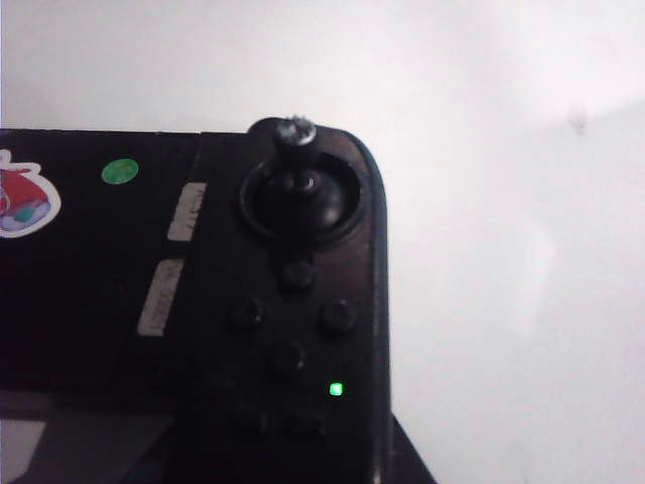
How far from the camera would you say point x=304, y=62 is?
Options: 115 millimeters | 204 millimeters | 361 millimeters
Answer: 204 millimeters
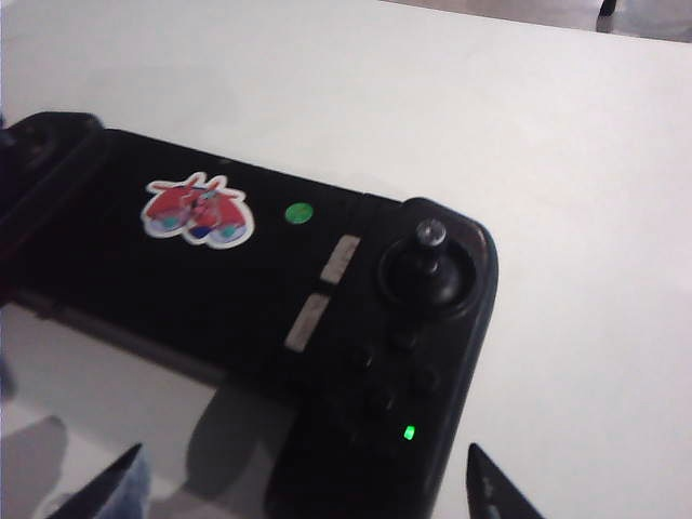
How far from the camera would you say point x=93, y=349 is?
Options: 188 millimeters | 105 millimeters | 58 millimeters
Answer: 188 millimeters
